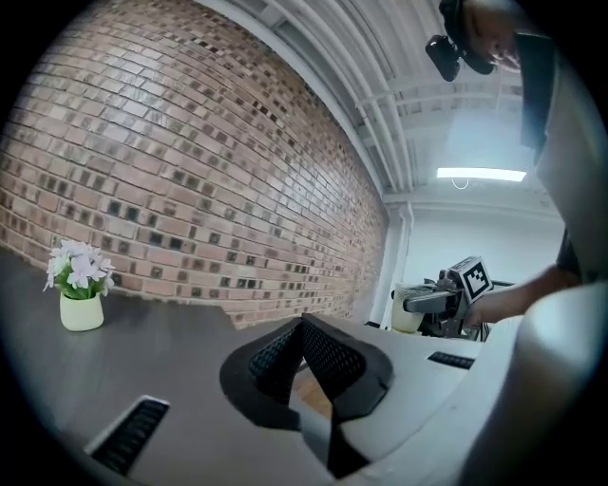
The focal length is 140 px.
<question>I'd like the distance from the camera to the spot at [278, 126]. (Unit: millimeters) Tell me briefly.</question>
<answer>Seen from the camera, the spot at [278, 126] lies at a depth of 684 mm.</answer>
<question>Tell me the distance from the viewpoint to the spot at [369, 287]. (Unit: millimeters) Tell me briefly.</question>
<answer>The range from the camera to the spot at [369, 287] is 2235 mm.</answer>
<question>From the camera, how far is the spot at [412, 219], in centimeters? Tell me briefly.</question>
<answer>In this image, the depth of the spot at [412, 219] is roughly 233.9 cm.</answer>
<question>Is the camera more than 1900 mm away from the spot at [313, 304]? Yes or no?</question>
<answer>No.</answer>
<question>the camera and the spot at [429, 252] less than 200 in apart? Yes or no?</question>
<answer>Yes.</answer>
